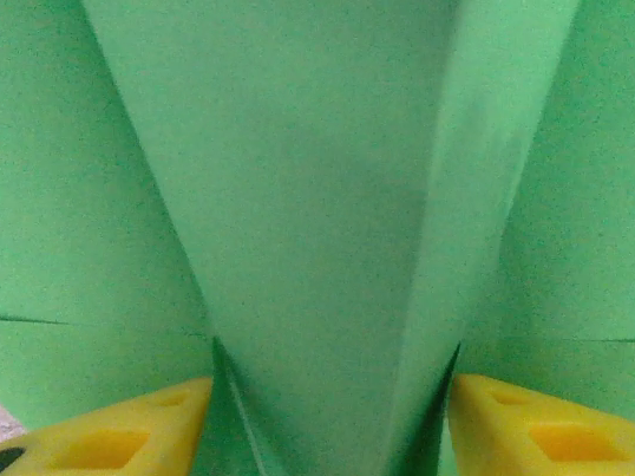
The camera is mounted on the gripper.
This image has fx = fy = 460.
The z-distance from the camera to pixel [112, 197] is 7.3 cm.
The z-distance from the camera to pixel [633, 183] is 7.0 cm.
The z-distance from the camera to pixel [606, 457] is 6.5 cm.
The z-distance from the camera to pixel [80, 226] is 7.5 cm.
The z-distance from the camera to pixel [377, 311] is 6.0 cm.
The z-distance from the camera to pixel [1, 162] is 7.0 cm.
